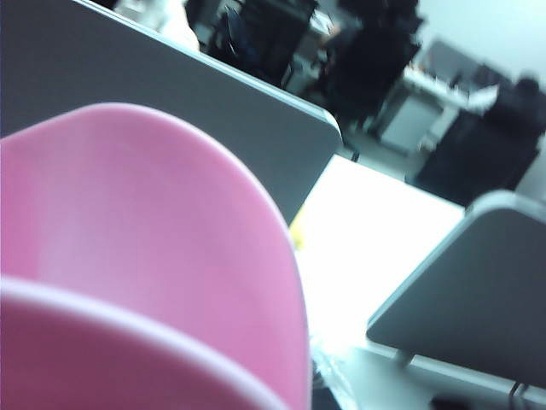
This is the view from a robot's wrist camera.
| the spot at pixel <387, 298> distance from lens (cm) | 59 |
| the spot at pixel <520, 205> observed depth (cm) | 47 |
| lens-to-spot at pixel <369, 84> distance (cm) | 288 |
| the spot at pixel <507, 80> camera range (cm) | 377 |
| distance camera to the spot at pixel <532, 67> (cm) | 404 |
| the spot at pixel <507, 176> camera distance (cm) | 184 |
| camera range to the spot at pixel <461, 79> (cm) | 388 |
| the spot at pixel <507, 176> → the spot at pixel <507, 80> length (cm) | 248 |
